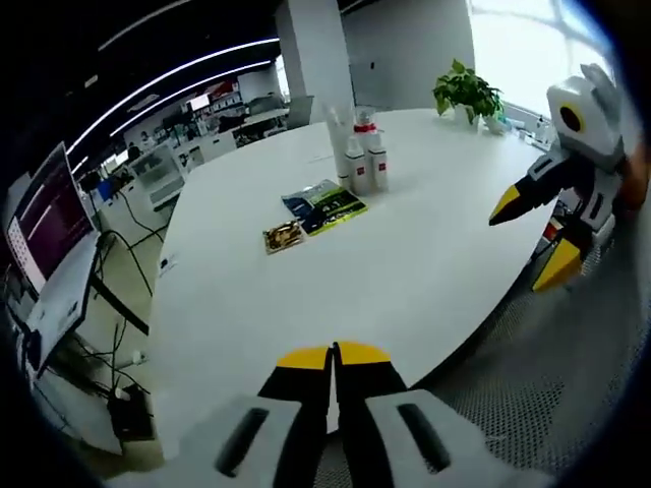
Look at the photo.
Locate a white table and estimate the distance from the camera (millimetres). (406, 275), 257 mm
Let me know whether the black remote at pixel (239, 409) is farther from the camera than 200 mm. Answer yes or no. I can't find the black remote in this picture.
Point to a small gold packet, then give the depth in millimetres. (285, 236), 350 mm
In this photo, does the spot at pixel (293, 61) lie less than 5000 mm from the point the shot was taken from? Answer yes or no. Yes
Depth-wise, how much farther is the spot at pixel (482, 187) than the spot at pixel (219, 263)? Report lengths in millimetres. Roughly 54 mm
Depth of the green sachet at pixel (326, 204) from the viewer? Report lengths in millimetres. Roughly 392 mm
